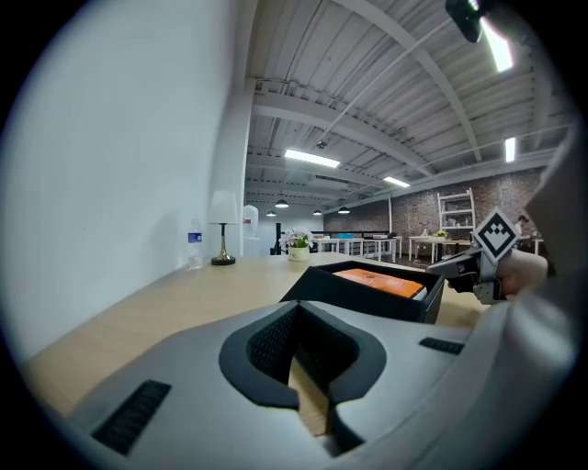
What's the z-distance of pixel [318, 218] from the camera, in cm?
484 cm.
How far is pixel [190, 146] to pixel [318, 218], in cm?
450 cm.
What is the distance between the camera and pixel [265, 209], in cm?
468 cm.
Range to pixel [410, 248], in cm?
357 cm.
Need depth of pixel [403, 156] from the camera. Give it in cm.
234 cm.
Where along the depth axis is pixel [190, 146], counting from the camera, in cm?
55 cm.
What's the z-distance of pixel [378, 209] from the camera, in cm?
437 cm.
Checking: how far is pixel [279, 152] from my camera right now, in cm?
306 cm.
